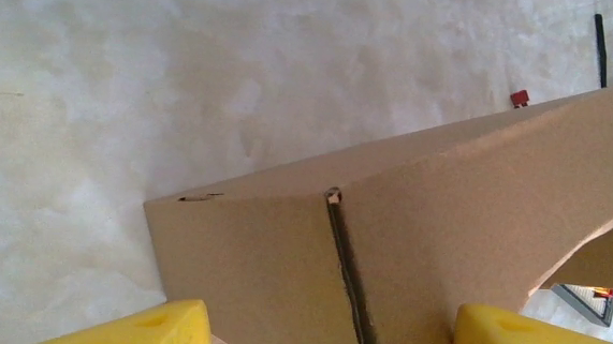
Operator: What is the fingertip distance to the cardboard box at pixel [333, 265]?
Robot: 0.018m
